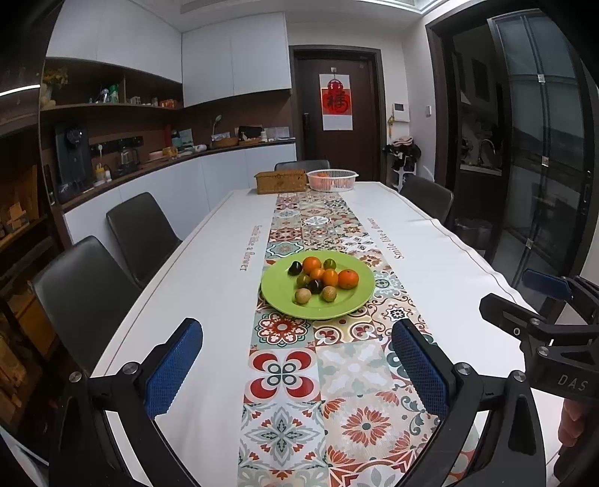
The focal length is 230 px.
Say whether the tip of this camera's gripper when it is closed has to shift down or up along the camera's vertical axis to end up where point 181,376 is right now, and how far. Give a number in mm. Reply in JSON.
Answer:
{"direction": "down", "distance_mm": 18}

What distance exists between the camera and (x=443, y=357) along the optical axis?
72mm

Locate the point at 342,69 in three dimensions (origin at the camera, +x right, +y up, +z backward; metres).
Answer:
(0.496, 2.024, -1.884)

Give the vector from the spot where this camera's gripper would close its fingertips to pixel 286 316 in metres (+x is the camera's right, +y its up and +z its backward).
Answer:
(-0.017, -0.072, -0.259)

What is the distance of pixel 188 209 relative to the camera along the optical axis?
1.655m

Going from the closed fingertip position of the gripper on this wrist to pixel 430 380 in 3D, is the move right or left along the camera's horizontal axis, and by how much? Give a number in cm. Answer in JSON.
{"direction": "right", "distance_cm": 5.1}

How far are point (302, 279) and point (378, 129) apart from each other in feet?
7.895

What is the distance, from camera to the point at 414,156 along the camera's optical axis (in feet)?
6.263

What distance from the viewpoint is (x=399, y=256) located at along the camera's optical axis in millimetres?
531

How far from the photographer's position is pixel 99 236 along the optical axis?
0.731 m

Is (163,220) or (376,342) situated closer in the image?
(376,342)

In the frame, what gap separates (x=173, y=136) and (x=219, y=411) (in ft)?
8.402

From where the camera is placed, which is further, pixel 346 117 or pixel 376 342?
pixel 346 117

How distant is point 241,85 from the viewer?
1.581 meters

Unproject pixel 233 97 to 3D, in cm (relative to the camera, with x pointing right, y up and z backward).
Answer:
(-58.4, 143.0, -169.4)

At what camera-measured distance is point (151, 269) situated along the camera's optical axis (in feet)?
3.145

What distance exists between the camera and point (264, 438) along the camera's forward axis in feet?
0.667

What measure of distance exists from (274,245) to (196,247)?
0.812 ft

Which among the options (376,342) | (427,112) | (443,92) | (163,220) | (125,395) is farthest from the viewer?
(427,112)

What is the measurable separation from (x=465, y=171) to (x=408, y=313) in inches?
83.13

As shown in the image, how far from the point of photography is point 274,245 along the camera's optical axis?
2.051 feet

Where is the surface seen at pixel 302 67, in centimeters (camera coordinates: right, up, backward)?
(5.7, 202.5, -188.5)

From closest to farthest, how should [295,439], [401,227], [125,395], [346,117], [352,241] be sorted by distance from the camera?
[125,395]
[295,439]
[352,241]
[401,227]
[346,117]

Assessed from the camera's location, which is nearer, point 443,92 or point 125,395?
point 125,395

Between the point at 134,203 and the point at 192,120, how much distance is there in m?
1.538

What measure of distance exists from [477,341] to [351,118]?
2.525 meters

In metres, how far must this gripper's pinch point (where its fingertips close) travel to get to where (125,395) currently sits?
0.100
